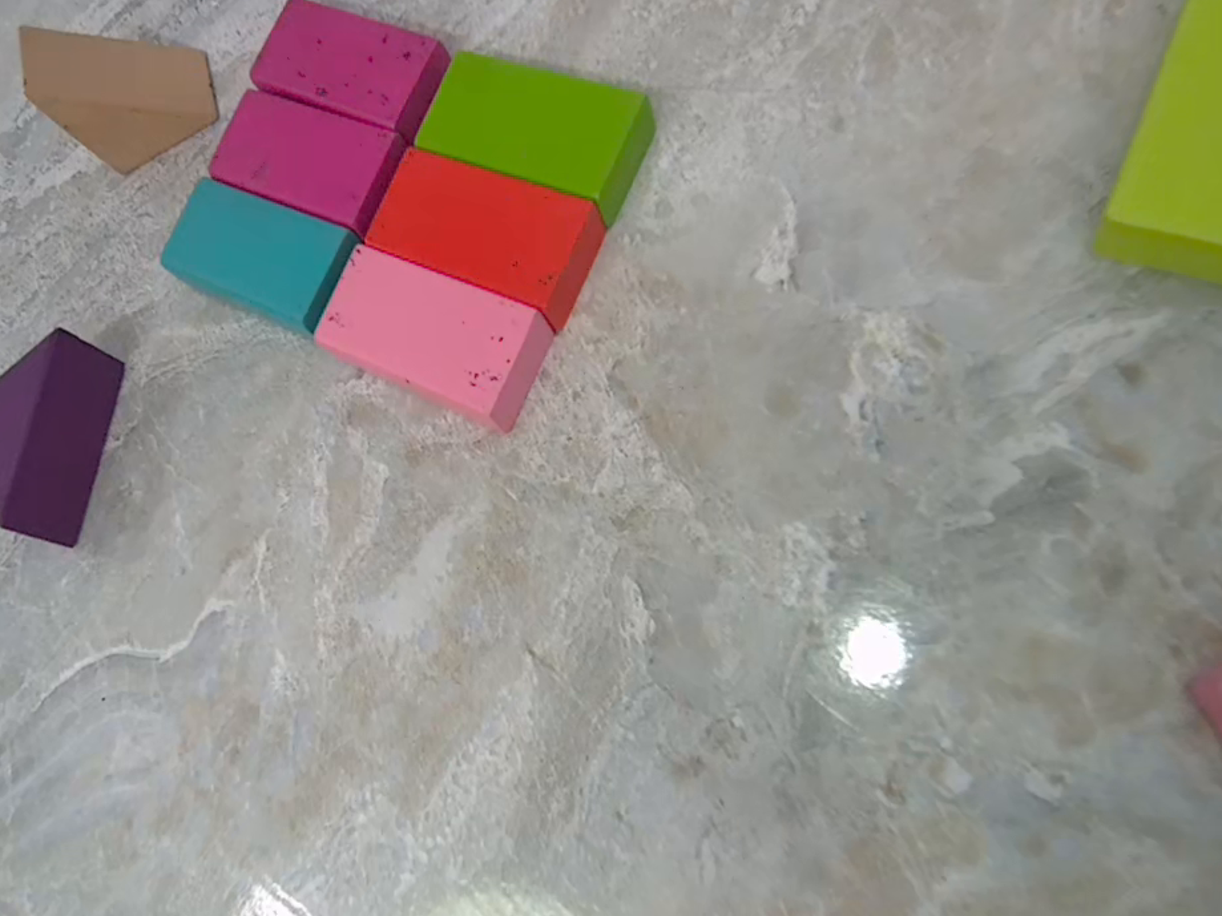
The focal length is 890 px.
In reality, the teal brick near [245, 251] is 1.2 inches wide.
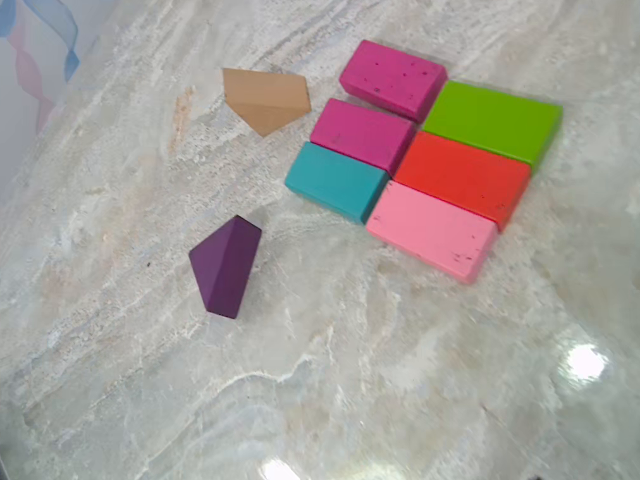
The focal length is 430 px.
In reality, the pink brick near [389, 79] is 1.3 inches wide.
